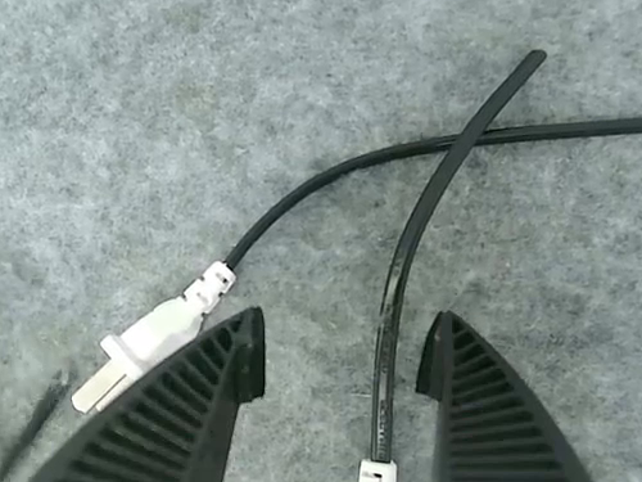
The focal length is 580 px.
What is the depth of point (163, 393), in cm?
9.7
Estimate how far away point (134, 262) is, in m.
0.176
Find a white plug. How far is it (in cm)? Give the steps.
Pixel: (173, 324)
Endpoints: (72, 397), (233, 273)
Apparent size = √((233 - 72)² + (397 - 273)²) = 203 px
True size ≈ 6.2 cm
Depth = focal length · true size / apparent size = 580 · 6.2 / 203 = 17.7 cm
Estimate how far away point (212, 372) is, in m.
0.107
